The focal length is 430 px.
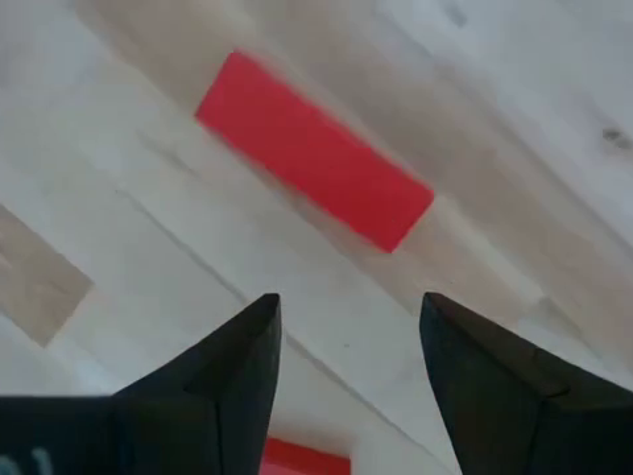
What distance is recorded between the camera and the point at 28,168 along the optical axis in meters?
0.182

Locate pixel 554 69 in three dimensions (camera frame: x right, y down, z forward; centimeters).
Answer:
(8.5, -6.0, 15.3)

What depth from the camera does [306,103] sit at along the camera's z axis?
0.152 meters

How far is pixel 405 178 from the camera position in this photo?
0.156 meters

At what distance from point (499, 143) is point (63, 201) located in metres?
0.182

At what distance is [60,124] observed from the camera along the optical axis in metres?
0.176

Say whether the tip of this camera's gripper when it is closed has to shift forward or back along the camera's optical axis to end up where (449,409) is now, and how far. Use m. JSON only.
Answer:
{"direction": "back", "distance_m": 0.021}

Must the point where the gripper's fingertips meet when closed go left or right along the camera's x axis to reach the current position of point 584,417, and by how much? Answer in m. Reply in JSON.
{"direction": "right", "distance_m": 0.023}

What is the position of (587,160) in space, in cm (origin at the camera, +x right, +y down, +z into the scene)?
(10.1, -2.9, 15.8)

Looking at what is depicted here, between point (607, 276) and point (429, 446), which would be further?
point (429, 446)

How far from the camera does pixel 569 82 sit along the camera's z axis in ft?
0.502

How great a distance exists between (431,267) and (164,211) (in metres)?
0.114

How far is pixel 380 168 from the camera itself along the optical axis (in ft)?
0.511

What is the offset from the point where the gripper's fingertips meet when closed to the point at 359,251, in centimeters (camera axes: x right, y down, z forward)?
(0.8, -1.4, 6.6)

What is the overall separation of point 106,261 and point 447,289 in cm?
14.9

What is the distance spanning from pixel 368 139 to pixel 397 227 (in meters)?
0.036

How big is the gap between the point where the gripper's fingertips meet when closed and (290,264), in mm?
74

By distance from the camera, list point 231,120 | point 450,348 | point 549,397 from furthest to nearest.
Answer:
point 231,120
point 450,348
point 549,397

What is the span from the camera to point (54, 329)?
0.199m

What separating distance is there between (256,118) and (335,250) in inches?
2.40

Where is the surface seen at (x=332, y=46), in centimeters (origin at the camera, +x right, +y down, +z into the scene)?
(0.6, -7.1, 15.8)

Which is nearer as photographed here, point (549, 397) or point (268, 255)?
point (549, 397)

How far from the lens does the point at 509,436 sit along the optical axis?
6.6 cm

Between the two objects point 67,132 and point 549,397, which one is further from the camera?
point 67,132

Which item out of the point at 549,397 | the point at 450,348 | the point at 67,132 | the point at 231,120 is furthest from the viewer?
the point at 67,132

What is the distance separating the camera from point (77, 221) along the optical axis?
7.29 inches

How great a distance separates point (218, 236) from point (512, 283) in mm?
123
